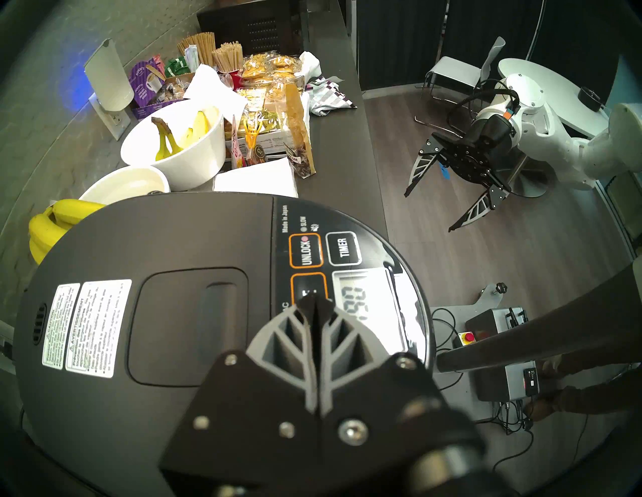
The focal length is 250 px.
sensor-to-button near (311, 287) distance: 4.8 in.
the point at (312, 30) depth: 49.4 in.
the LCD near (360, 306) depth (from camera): 4.7 in.
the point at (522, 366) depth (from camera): 31.4 in.
